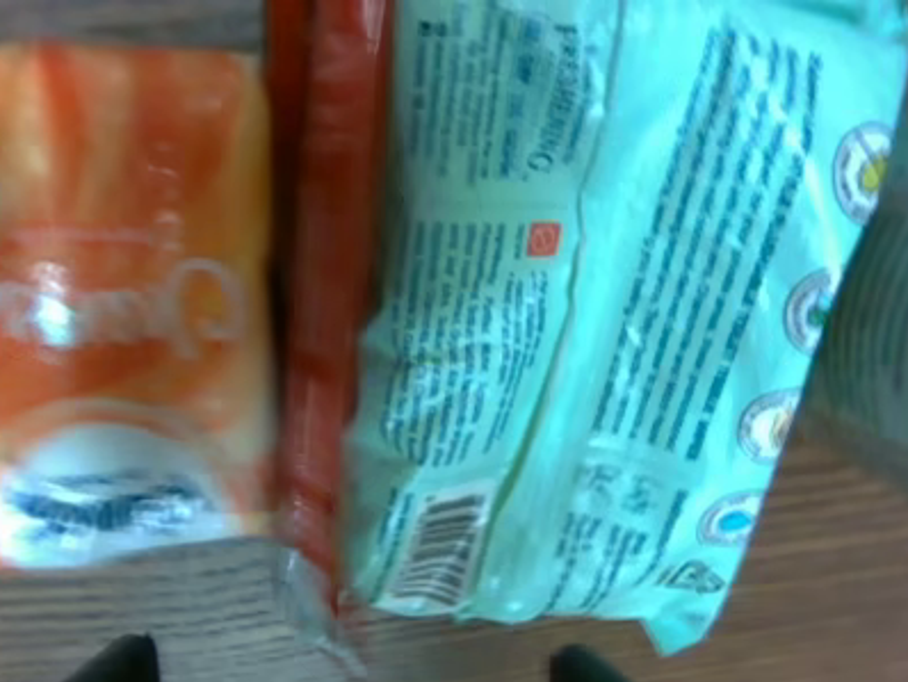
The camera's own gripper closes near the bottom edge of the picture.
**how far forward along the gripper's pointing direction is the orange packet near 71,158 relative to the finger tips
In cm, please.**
Roughly 2.8 cm ahead of the tips.

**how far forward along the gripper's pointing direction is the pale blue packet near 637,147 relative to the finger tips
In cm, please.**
Roughly 3.6 cm ahead of the tips.

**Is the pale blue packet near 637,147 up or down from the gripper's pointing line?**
Move up.

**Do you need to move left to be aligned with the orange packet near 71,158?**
Yes

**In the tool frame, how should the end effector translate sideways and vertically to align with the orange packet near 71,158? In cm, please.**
Move the gripper 3.7 cm to the left and 6.1 cm up.

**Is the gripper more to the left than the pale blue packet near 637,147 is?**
Yes

